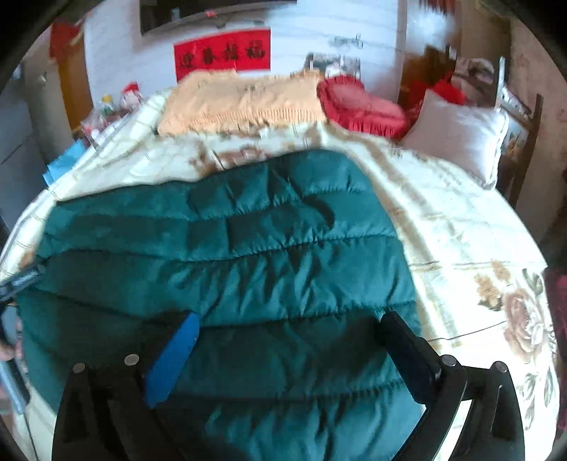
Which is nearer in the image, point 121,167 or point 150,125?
point 121,167

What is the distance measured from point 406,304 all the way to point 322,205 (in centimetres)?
8.4

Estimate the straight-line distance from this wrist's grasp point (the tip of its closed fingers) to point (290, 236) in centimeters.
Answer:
4.6

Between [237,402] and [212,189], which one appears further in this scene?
[212,189]

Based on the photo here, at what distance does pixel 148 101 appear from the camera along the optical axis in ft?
2.113

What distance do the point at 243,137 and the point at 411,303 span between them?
69.1 centimetres

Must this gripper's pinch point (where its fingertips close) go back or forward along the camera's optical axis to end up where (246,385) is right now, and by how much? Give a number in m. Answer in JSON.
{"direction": "back", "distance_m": 0.034}

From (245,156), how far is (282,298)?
14.39 inches

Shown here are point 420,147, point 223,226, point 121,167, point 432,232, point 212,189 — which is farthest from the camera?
point 420,147

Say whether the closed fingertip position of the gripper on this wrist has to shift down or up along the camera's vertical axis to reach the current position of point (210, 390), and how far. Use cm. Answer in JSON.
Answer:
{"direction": "down", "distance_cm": 3.7}

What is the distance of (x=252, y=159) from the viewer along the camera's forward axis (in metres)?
0.390

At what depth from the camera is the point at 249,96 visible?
65.5cm

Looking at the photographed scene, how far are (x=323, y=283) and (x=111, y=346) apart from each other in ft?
0.447

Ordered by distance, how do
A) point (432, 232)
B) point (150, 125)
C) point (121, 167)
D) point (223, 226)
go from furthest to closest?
point (150, 125), point (121, 167), point (432, 232), point (223, 226)

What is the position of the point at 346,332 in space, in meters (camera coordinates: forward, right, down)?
(0.108, 0.032, 0.043)

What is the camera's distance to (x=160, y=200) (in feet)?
0.534

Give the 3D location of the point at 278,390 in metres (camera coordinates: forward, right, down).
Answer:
(0.093, -0.004, 0.069)

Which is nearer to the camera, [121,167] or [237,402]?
[237,402]

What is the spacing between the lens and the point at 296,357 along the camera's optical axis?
102mm

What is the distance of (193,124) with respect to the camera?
670 millimetres

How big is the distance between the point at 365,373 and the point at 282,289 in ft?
0.211

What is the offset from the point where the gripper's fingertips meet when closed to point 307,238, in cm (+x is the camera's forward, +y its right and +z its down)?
(0.2, 1.2, -4.4)

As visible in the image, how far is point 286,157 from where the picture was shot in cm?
17.3

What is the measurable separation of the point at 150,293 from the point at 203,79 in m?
0.989

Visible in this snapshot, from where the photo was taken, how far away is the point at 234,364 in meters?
0.101

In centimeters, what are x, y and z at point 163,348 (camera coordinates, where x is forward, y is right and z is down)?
(7.2, -4.9, 3.9)

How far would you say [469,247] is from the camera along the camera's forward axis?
245mm
